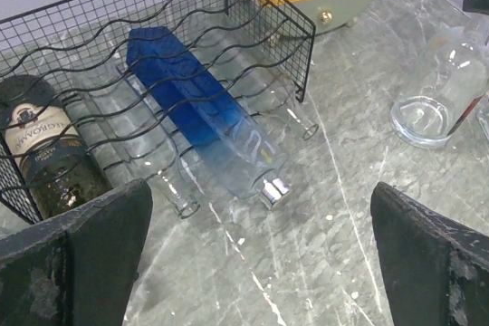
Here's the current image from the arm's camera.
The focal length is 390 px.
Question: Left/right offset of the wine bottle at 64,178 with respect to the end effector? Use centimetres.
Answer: left 21.6 centimeters

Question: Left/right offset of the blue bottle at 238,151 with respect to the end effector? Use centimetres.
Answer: left 3.8 centimeters

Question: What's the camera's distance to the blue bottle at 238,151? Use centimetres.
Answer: 43.9 centimeters

